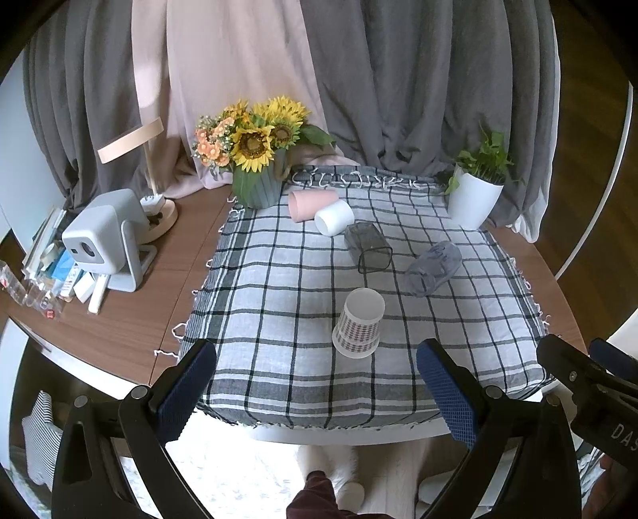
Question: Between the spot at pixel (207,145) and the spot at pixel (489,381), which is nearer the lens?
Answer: spot at pixel (489,381)

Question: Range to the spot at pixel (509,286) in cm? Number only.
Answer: 42.8

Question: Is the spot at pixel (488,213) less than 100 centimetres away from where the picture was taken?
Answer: yes

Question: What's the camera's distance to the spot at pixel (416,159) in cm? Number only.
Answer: 59.6

